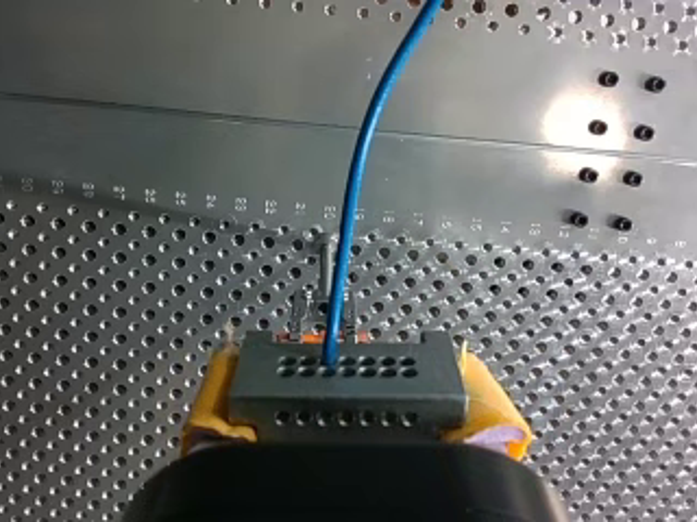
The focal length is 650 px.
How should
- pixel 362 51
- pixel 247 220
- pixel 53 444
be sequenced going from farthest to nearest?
pixel 53 444 > pixel 247 220 > pixel 362 51

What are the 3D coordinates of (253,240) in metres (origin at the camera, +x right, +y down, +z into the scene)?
(-0.064, -0.014, 0.444)

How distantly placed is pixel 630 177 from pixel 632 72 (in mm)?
65

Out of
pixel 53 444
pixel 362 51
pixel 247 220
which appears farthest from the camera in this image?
pixel 53 444

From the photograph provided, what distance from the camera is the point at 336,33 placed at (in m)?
0.409

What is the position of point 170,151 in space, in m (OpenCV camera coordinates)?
(-0.115, -0.071, 0.426)

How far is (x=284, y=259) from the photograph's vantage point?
1.478 feet

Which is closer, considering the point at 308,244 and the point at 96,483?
the point at 308,244

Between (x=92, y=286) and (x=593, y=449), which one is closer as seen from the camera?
(x=92, y=286)

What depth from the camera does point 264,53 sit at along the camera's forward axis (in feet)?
1.350

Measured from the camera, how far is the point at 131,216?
439 mm

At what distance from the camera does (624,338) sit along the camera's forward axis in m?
0.472

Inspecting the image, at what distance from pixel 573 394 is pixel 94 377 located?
34.9cm

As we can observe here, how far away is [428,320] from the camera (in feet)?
1.524

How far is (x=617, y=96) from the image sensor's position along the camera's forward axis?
0.425m

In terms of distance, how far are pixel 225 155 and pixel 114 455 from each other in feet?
0.795

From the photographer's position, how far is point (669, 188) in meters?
0.442

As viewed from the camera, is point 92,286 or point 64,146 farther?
point 92,286

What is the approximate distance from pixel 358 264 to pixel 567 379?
0.581 feet

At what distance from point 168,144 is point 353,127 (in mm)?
120

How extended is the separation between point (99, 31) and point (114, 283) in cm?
16.3

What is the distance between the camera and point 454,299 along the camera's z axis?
1.511ft

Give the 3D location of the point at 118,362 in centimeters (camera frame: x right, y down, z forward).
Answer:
(-16.6, 7.3, 46.9)
